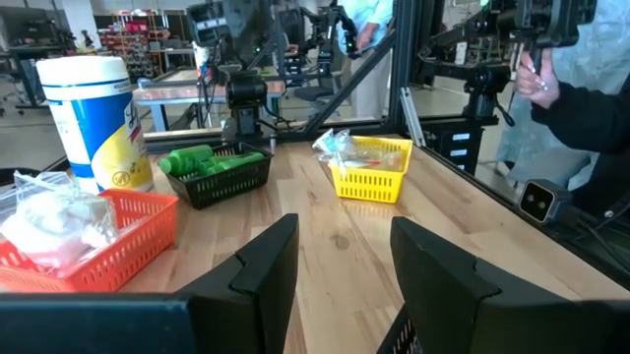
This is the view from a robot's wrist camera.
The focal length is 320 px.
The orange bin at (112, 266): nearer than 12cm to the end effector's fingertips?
No
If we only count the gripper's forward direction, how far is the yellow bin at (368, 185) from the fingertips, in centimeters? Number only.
34
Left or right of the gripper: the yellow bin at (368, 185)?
right
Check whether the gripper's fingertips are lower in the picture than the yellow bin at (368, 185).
Yes
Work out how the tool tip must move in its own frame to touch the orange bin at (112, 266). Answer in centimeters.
left: 21, down: 13 and forward: 17
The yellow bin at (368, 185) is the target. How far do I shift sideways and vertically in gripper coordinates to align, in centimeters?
right: 6 and down: 11
